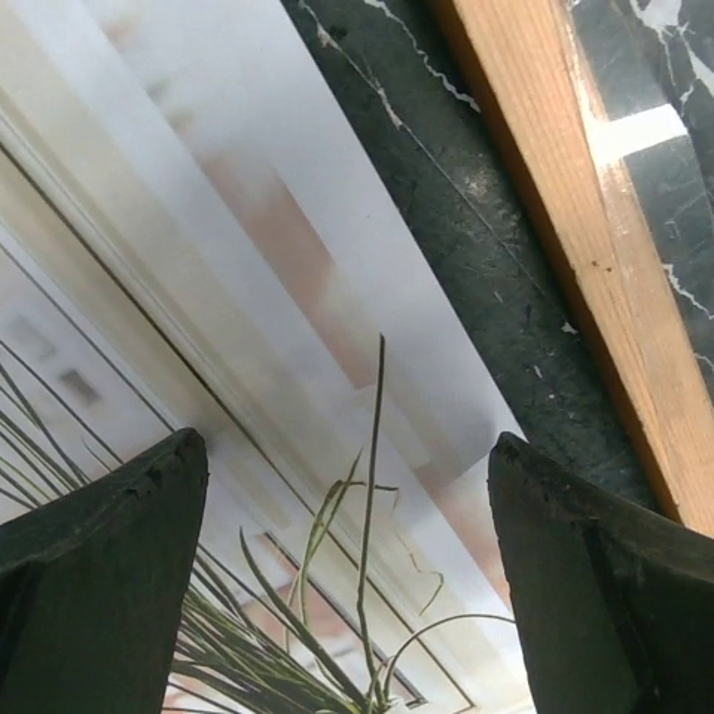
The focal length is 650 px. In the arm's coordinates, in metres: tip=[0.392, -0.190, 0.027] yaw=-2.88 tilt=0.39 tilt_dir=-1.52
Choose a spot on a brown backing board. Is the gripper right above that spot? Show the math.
Brown backing board: at (509, 36)
Where the gripper would land: (345, 436)
Offset right in the picture ≈ 0.029 m
Offset up in the picture ≈ 0.083 m
Picture right, in the arm's axes = (cos(yaw), sin(yaw)) = (cos(-2.88), sin(-2.88)) = (-0.966, -0.259)
Picture up, in the arm's axes = (-sin(yaw), cos(yaw)) = (0.259, -0.966)
Move = offset right · picture right + offset up · picture up = 0.029 · (-0.966, -0.259) + 0.083 · (0.259, -0.966) = (-0.007, -0.088) m
Goal = tip + move = (0.392, -0.190) + (-0.007, -0.088) = (0.385, -0.278) m
Distance to move = √((-0.007)² + (-0.088)²) = 0.088 m
Lined up (within 0.02 m)? 0.088 ≥ 0.02, so no
